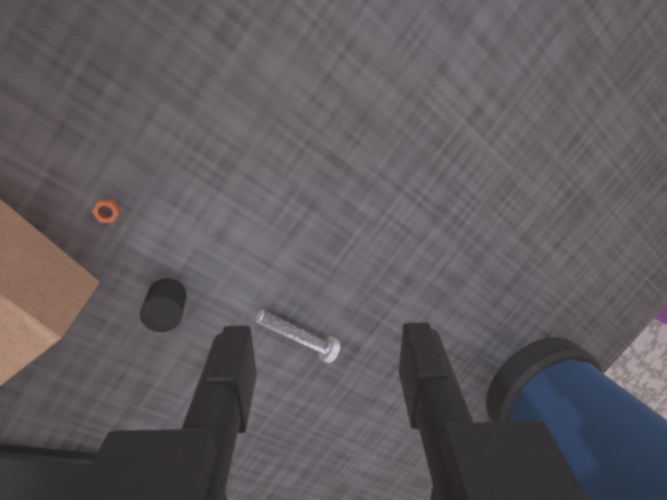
[request] If you measured from the camera, how much farther would the bolt at 301,335 be than the cap at 164,305?
[reply] I'd say 3.9 cm.
[request] Need the closer of the nut at 103,217 and the point at 634,246 to the camera.
[reply] The nut at 103,217, I think.
[request] Camera-wise, the point at 381,91 or the point at 653,375, which is closer?
[reply] Looks like the point at 381,91.
[request] Of the point at 283,290 and the point at 162,156, which lies nearer to the camera?
[reply] The point at 162,156 is nearer the lens.
[request] How far apart, point to point, are the bolt at 301,335 and the cap at 164,305?
[reply] Around 7.7 cm, point to point.
[request] How far into the scene is the point at 69,96, counting from the camera?
[reply] Close to 16.8 cm.
[request] How much distance separates the camera from the point at 297,339?
[reply] Close to 22.7 cm.
[request] Say how far the point at 283,290 is from the point at 162,156.
[reply] Looks like 9.4 cm.
